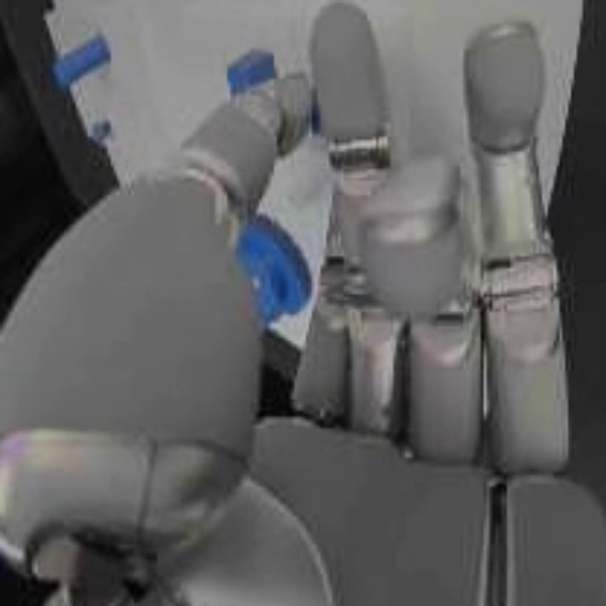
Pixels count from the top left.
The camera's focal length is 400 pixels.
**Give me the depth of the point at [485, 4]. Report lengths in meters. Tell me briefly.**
Maybe 0.090 m.

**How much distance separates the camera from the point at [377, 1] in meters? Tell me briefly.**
It's roughly 0.102 m from the lens.

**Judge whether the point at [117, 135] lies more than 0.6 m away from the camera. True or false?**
false

